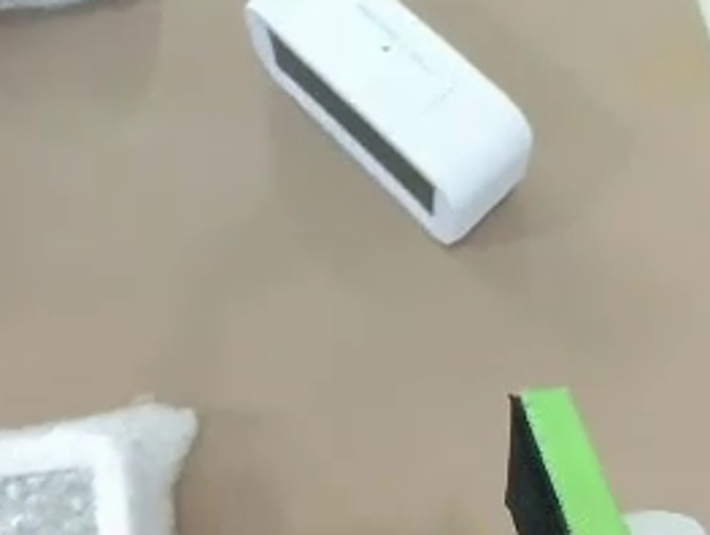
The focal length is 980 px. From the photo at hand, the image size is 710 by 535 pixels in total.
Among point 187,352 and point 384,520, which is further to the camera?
point 187,352

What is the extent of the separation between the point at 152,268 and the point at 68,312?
1.82 inches

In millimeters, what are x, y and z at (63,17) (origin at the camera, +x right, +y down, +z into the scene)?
(-158, -135, 506)

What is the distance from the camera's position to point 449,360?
0.44 m

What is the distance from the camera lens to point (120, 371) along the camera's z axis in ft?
1.47

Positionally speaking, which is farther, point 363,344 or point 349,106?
point 363,344

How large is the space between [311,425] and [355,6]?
184 millimetres

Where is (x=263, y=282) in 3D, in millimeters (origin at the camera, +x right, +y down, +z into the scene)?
(-42, 7, 456)

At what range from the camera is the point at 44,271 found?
46.6 cm

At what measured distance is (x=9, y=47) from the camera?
0.50 meters

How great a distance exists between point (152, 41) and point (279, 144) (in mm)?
92

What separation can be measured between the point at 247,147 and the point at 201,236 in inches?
1.96

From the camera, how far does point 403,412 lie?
43.3 cm

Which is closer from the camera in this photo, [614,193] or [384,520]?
[384,520]

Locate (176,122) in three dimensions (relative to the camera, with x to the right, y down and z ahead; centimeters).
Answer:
(-8.9, -7.2, 48.2)

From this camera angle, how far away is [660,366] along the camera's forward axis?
1.402ft

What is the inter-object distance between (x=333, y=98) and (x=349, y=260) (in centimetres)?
7.8

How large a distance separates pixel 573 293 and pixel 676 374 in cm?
6.0

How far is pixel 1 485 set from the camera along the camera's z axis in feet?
1.25

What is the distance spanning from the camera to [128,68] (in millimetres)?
493

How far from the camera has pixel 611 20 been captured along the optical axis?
0.48m
